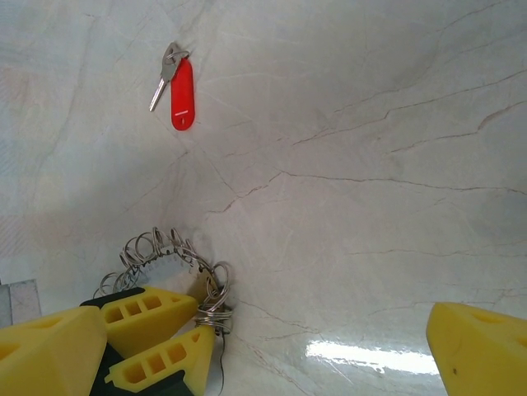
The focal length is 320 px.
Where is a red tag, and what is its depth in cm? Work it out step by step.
Location: (182, 84)
Edges: (181, 59), (183, 129)
Size in the image = √((183 − 181)² + (129 − 59)²) = 70 px
Physical size ≈ 4.7 cm
Depth = focal length × physical size / size in the image = 320 × 4.7 / 70 = 21.5 cm
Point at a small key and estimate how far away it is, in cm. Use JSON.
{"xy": [173, 57], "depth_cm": 22.3}
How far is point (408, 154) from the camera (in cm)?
13.4
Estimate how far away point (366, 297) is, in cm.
14.9
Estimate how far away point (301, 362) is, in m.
0.17
